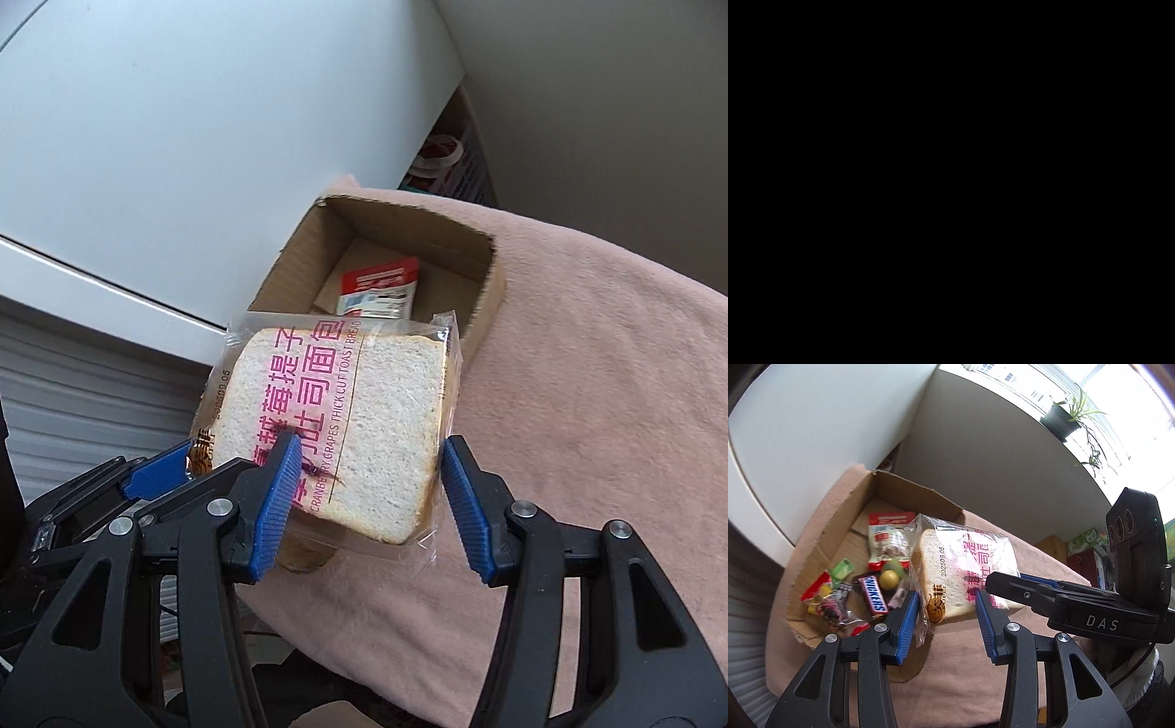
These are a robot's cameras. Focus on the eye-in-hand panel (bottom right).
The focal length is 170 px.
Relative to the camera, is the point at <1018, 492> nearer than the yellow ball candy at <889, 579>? no
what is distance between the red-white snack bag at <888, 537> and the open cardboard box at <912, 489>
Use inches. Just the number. 3.2
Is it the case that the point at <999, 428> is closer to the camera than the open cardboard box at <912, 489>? no
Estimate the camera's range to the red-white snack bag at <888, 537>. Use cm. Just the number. 23.8
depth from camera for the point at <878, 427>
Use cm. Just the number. 30.8
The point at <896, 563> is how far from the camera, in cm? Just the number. 22.5
